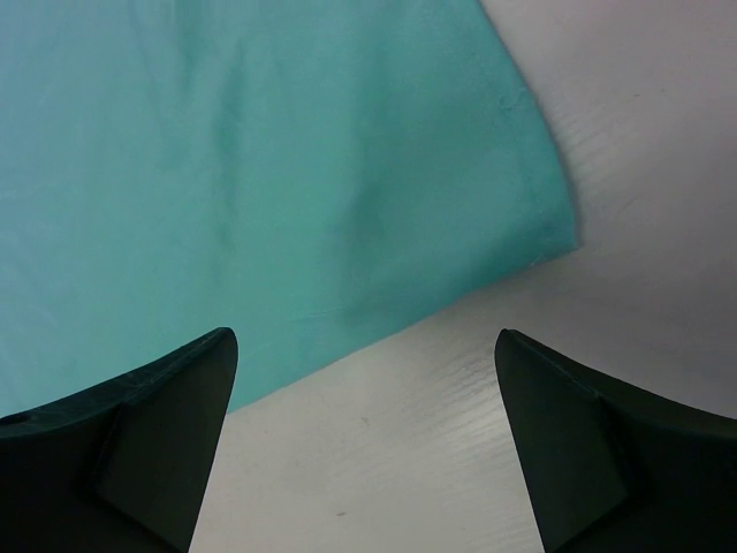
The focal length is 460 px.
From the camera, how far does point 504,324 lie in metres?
0.168

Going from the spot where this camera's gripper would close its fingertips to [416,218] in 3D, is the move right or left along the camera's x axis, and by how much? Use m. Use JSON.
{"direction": "right", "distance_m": 0.022}

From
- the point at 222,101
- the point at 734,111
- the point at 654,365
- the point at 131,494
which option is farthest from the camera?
the point at 222,101

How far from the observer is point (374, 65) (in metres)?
0.174

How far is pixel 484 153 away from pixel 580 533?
0.118 metres

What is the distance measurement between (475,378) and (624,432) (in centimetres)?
10.8

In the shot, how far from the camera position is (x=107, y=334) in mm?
297

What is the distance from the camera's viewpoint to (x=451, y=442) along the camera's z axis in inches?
7.42

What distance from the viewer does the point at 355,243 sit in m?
0.193

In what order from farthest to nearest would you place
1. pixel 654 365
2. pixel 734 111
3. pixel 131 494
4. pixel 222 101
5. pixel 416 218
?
pixel 222 101
pixel 416 218
pixel 654 365
pixel 734 111
pixel 131 494

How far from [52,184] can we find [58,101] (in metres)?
0.054

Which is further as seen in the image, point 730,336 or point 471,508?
point 471,508

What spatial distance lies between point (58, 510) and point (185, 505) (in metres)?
0.048

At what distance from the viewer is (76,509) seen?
7.0 centimetres

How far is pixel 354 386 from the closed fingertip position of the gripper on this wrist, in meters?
0.067

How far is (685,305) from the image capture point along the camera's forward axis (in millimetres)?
139

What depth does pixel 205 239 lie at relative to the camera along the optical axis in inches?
9.27

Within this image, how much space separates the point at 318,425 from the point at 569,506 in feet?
0.485

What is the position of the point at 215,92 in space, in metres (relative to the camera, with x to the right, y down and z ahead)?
(-0.071, -0.087, 0.214)

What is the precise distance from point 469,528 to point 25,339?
35.9cm

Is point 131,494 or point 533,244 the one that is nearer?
point 131,494

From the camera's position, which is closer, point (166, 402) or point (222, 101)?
point (166, 402)

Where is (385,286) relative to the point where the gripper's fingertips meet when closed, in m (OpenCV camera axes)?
(0.011, -0.014, 0.040)

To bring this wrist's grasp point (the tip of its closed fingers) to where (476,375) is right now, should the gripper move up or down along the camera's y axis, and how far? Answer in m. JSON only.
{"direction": "down", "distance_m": 0.021}

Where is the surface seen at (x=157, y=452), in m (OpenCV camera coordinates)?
(-0.044, 0.037, 0.095)

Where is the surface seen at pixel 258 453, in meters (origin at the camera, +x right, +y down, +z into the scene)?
(-0.059, 0.098, 0.248)

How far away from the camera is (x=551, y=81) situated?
14.6cm
